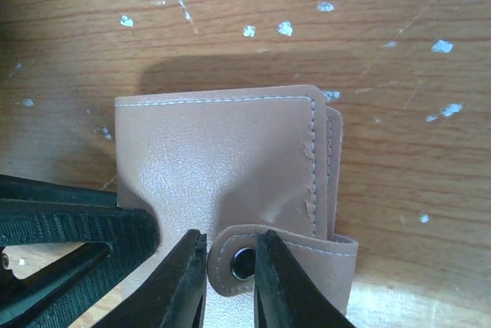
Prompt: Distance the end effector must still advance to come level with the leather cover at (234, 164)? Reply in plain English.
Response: 1.2 centimetres from the fingertips.

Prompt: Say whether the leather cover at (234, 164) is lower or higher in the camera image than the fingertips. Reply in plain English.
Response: The leather cover at (234, 164) is higher in the camera image.

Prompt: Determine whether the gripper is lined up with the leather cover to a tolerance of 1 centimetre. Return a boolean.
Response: false

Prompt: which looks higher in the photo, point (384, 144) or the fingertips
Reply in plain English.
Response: Point (384, 144) is higher in the photo.

